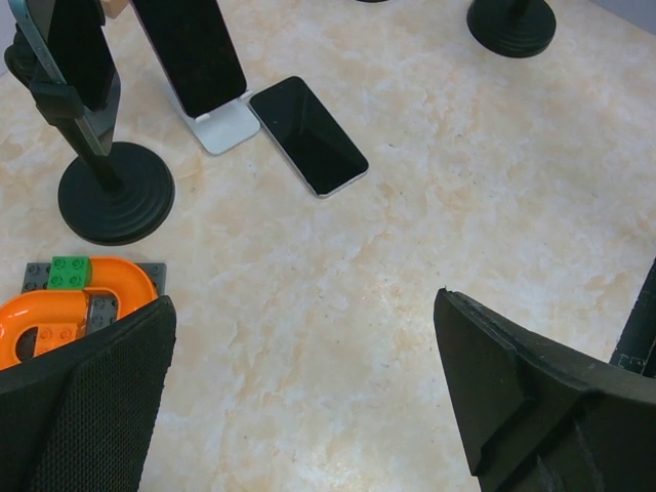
In this image, the depth of the surface at column 85, row 27 is roughly 26.7 centimeters.
From the lens, the surface at column 135, row 99 is about 49.0 centimeters away.
Straight-line distance, the surface at column 93, row 126 to the surface at column 489, row 384: 29.4 centimeters.
The camera sees the surface at column 489, row 384 at a depth of 11.0 centimeters.
Of the surface at column 249, row 208 and the surface at column 93, row 126, the lower depth value goes to the surface at column 93, row 126.
From the viewpoint of this photo, the surface at column 570, row 160 is 52.3 centimeters away.
The range from the camera to the surface at column 285, row 88 is 50.4 centimeters.
A straight line from the surface at column 135, row 99 to the surface at column 570, row 160 would be 50.4 centimeters long.
